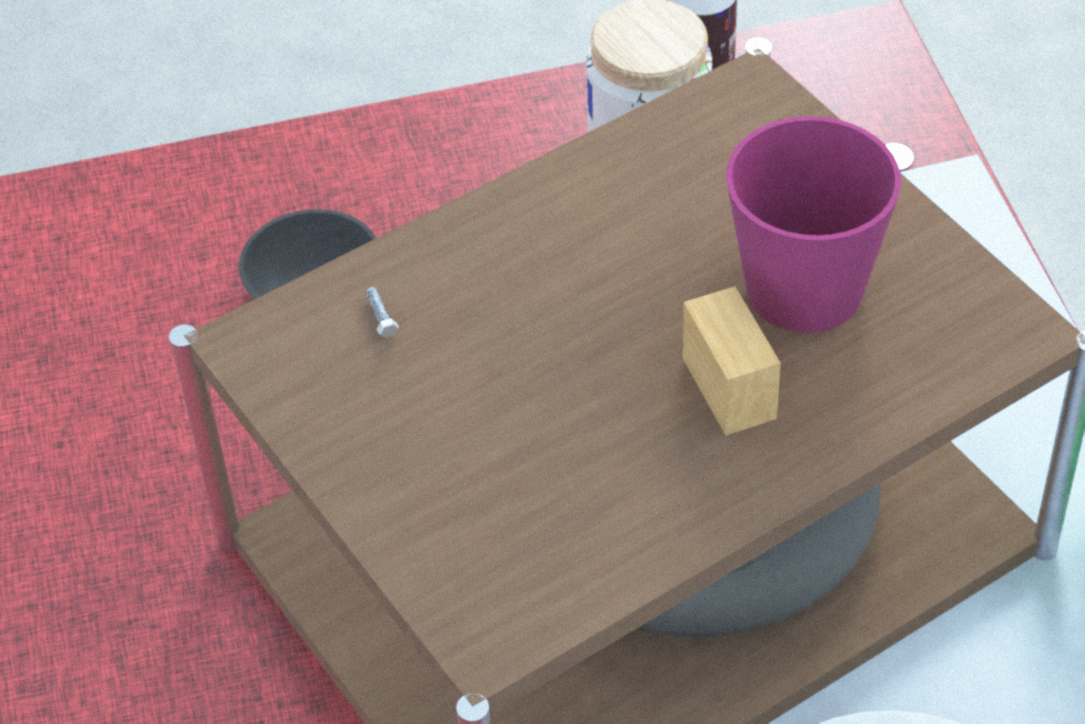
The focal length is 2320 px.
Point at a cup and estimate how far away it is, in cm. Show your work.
Location: (815, 199)
Edges: (763, 319), (834, 118)
Apparent size = √((834 − 763)² + (319 − 118)²) = 213 px
Real size ≈ 10.7 cm
Distance from the camera = focal length × real size ÷ apparent size = 2320 × 10.7 ÷ 213 = 116.5 cm
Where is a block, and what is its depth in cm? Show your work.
Location: (731, 360)
Edges: (697, 299), (765, 421)
Apparent size = √((765 − 697)² + (421 − 299)²) = 140 px
Real size ≈ 6.9 cm
Distance from the camera = focal length × real size ÷ apparent size = 2320 × 6.9 ÷ 140 = 114.3 cm
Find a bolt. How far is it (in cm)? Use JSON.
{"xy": [381, 314], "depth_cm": 118.8}
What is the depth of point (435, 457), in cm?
113.6
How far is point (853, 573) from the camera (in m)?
1.283
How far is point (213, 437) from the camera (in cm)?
124.8
